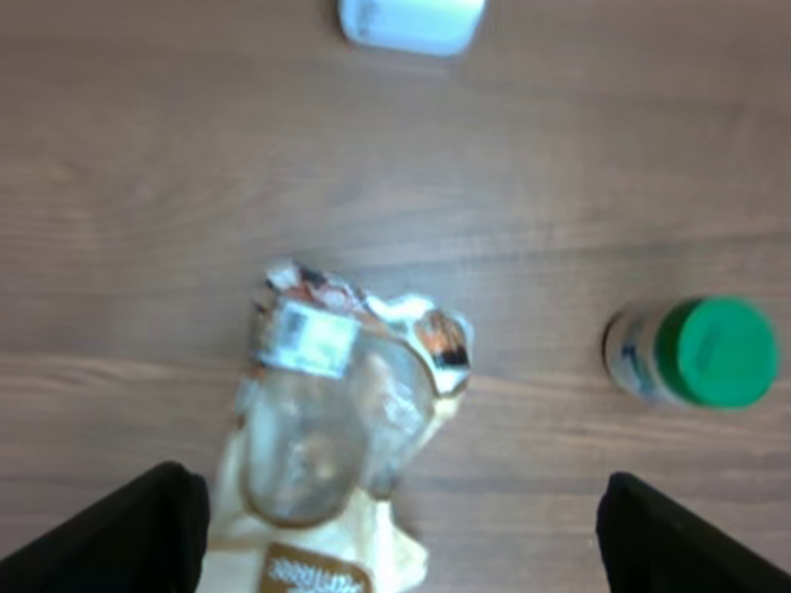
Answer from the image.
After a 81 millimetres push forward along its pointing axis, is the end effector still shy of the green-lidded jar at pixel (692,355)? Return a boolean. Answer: True
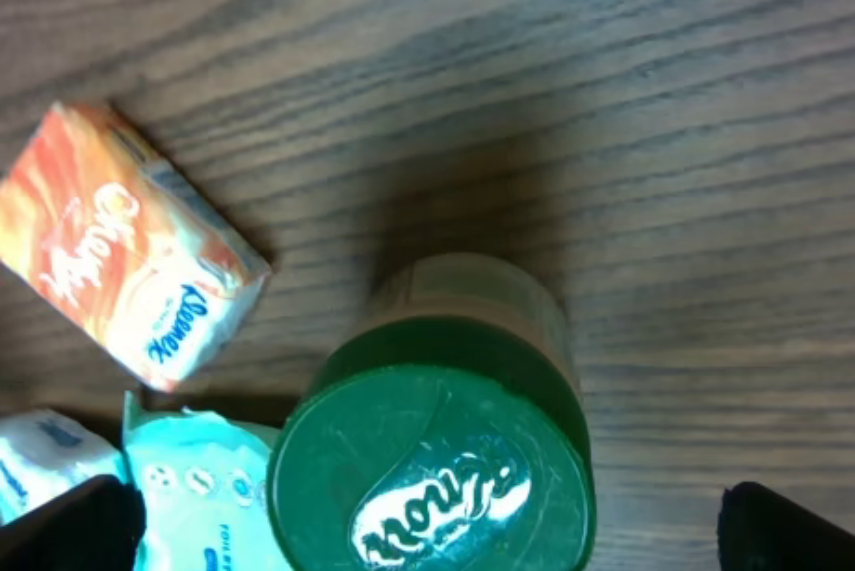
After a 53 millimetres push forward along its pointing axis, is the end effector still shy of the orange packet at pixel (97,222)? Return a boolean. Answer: True
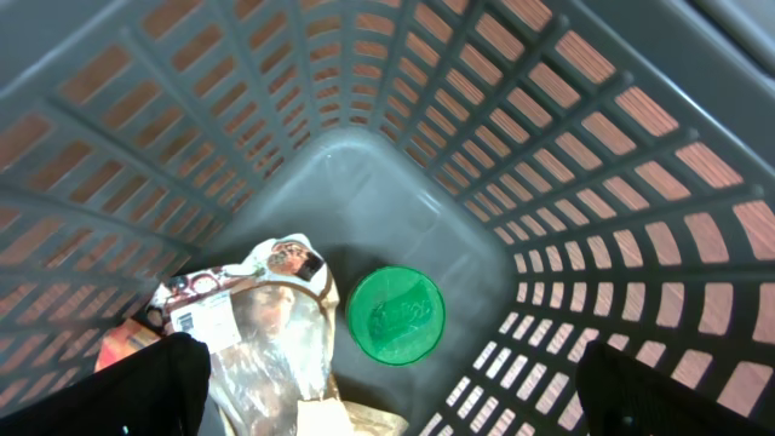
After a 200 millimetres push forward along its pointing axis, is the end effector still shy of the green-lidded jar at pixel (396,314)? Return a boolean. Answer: False
